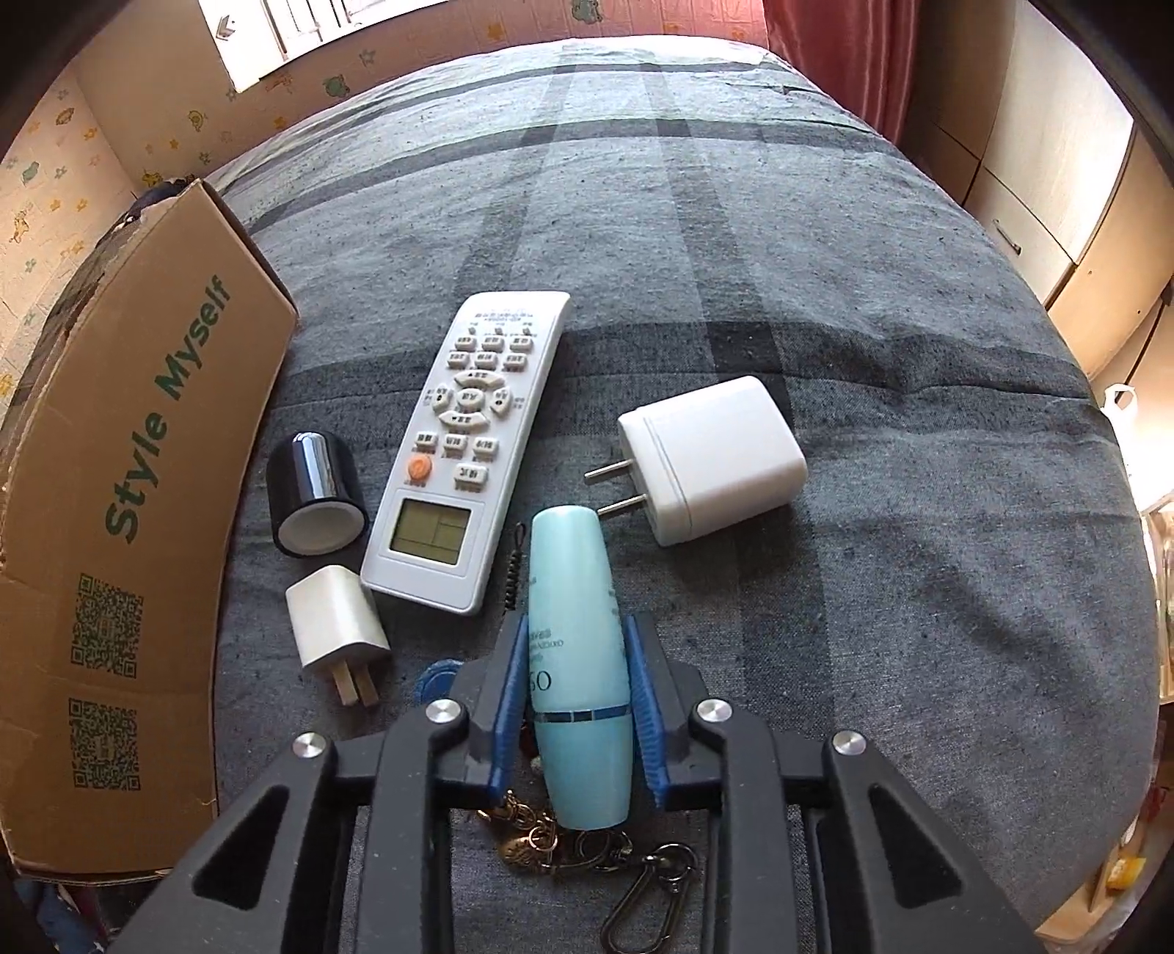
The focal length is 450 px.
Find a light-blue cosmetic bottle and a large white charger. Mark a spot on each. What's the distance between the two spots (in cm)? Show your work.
Light-blue cosmetic bottle: at (579, 660), depth ≈ 10.5 cm
Large white charger: at (712, 455), depth ≈ 12.7 cm
Offset in the image plane ≈ 6.5 cm
Depth offset = 12.7 - 10.5 = 2.2 cm
Distance = √(offset in the image plane² + depth offset²) = √(6.5² + 2.2²) = 6.9 cm
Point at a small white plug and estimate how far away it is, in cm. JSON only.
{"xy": [337, 616], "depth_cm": 12.4}
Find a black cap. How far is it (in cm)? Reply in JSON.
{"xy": [315, 485], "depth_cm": 13.4}
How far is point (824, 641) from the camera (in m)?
0.12
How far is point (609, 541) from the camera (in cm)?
14.3
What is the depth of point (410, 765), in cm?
6.3
